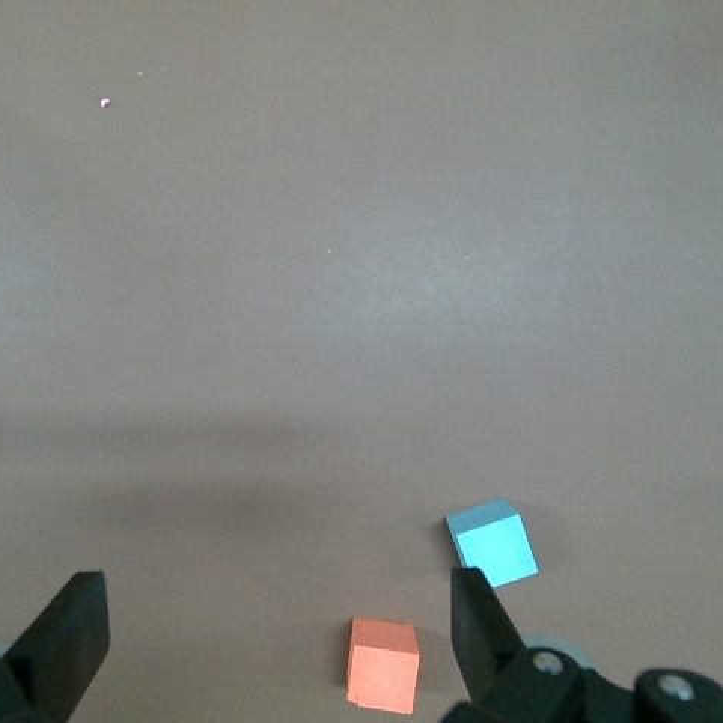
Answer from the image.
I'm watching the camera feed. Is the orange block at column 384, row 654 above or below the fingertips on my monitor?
below
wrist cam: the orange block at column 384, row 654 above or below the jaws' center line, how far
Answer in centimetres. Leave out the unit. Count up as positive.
-25.7
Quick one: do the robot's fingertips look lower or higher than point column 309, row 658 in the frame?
higher
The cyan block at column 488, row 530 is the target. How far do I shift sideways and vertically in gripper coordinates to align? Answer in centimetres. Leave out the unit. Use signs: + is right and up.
+17.0, -13.7
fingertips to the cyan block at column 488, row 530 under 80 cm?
yes
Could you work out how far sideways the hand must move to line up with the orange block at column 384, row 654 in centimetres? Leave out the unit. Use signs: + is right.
+7.5
